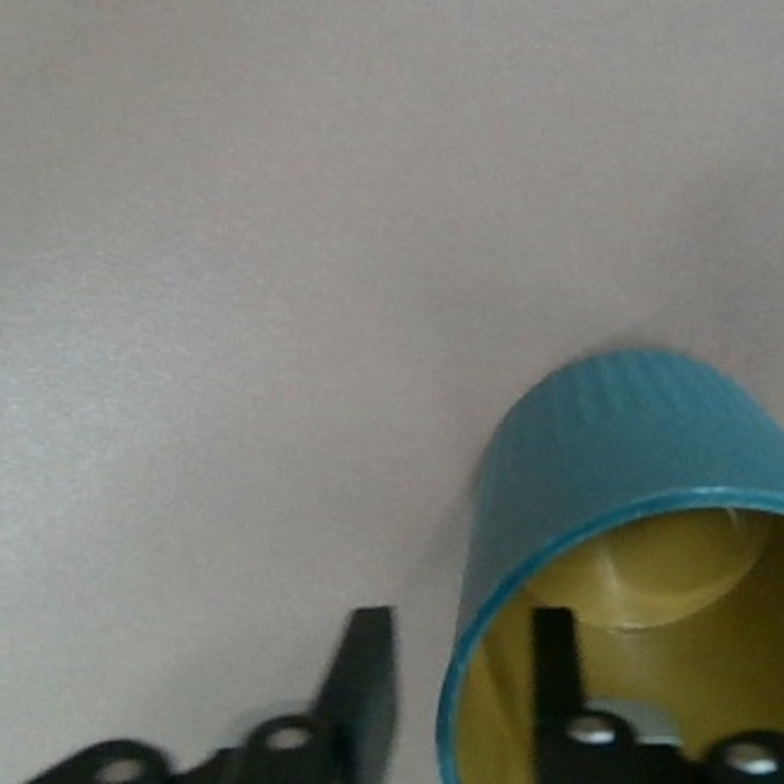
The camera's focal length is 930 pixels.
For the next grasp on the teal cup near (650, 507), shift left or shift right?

Right

